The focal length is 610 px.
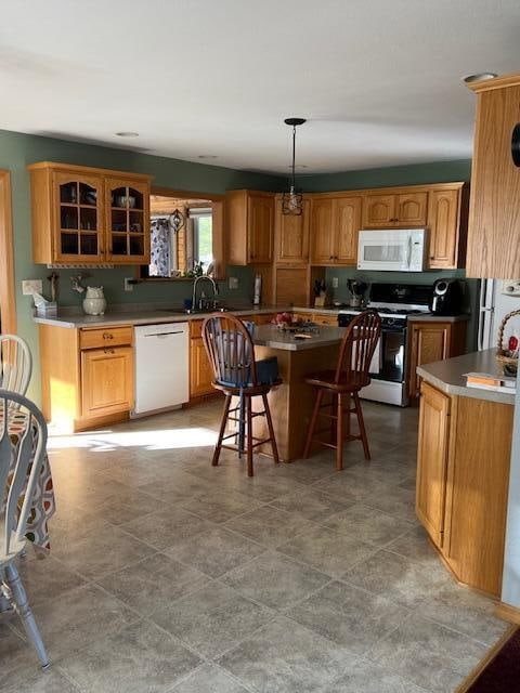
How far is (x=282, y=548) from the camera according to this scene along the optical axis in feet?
9.96

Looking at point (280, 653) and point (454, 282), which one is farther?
point (454, 282)

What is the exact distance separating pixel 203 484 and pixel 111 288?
100 inches

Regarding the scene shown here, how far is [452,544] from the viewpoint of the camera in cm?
274

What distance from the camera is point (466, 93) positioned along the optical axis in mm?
3564

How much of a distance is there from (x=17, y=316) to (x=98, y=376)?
2.73 ft

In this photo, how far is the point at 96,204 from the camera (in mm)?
5156

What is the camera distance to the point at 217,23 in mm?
2551

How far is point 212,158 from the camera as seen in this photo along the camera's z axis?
6.05 m

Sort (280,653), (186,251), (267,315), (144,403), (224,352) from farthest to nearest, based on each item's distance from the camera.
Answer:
(186,251)
(267,315)
(144,403)
(224,352)
(280,653)

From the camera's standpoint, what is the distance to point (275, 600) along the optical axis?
2578mm

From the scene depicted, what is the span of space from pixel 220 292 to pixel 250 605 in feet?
15.2

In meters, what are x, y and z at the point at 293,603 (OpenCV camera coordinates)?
(0.14, 1.08, 2.56)

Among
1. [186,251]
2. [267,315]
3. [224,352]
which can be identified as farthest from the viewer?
[186,251]

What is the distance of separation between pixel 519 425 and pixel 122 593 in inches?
70.1

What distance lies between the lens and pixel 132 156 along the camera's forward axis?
227 inches

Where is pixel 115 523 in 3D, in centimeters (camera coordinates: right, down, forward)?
(-78, 96, 329)

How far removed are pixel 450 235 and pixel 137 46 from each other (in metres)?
3.82

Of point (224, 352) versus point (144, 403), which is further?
point (144, 403)

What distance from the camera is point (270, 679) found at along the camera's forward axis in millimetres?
2100

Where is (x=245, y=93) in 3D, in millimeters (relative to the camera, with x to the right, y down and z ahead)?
(-87, -1504, 3627)

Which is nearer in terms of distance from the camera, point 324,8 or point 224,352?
point 324,8

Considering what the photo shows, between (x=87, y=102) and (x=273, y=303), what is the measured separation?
3668 millimetres
